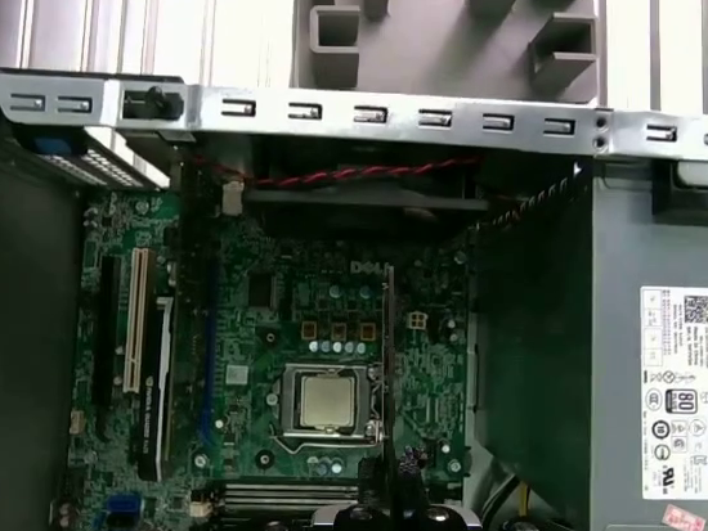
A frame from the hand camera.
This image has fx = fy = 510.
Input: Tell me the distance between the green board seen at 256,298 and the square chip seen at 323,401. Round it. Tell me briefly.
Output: Estimated: 8cm.
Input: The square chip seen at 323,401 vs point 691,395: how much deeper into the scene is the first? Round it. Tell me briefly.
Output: Approximately 13cm.
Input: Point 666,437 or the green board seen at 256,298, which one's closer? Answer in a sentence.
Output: The nearer one is point 666,437.
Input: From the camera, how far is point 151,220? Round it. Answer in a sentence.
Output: I'd say 32cm.
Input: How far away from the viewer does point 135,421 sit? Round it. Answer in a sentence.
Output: I'd estimate 31cm.
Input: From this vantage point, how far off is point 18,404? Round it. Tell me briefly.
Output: Roughly 26cm.
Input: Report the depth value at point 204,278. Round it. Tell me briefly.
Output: Roughly 29cm from the viewpoint.
